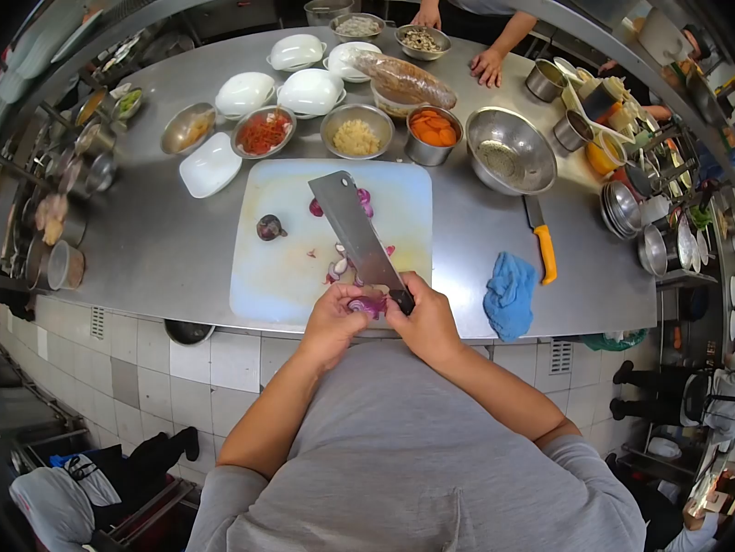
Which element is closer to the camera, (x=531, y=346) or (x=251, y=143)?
(x=251, y=143)

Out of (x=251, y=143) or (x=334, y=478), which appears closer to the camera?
(x=334, y=478)

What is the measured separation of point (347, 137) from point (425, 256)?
0.33m

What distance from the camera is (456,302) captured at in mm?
563

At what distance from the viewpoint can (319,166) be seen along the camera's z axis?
22.50 inches

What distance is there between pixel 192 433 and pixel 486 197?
1861 millimetres

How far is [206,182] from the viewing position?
54.1 centimetres

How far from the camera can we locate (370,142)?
587 millimetres

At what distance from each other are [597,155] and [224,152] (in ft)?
3.51

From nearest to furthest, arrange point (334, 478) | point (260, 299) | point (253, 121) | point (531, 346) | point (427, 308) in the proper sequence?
point (334, 478)
point (427, 308)
point (260, 299)
point (253, 121)
point (531, 346)

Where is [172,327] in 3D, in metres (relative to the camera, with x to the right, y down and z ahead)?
(-1.142, 0.297, 1.351)

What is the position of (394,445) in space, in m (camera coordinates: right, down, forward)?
(0.027, 0.170, 0.248)

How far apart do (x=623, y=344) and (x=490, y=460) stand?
1.37 m

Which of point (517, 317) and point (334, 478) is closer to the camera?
point (334, 478)

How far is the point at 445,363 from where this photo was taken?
1.126 ft

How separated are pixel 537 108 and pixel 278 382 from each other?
1.07 meters

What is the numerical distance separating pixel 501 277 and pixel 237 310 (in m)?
0.54

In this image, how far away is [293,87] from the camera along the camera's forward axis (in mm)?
566

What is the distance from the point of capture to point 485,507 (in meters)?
0.15

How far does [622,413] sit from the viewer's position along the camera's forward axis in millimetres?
1365

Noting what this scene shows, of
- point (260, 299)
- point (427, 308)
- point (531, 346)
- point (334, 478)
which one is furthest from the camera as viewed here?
point (531, 346)

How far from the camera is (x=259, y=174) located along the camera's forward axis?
55.9cm

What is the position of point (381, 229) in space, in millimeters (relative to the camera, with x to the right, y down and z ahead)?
(27, -90, 540)
